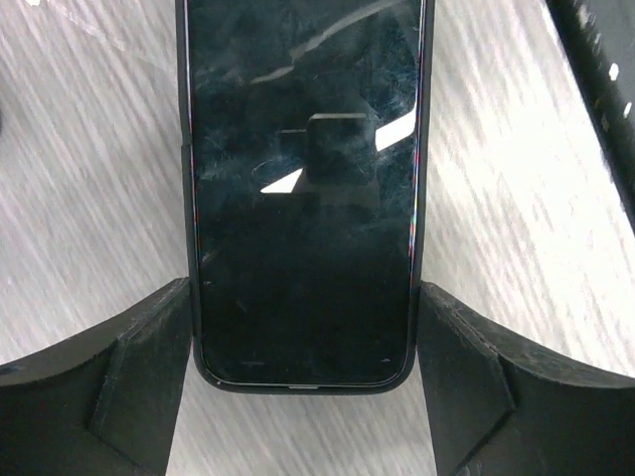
The camera's distance to pixel (540,18) is greater than its distance to pixel (68,352) by 2.0 in.
In camera coordinates, pixel (545,329) has a depth of 6.0 in.
Looking through the camera, pixel (340,392) is about 5.8 in away.
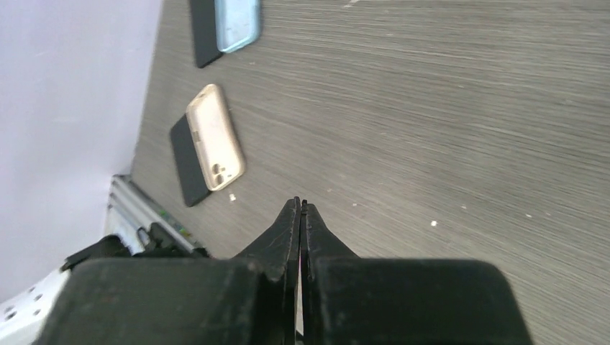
The camera's distance to pixel (217,205) is greater than its distance to pixel (583,42) by 9.9 in.
In camera coordinates, pixel (490,138) has a depth of 9.8 in.
Looking through the camera, pixel (32,307) is about 14.7 in away.
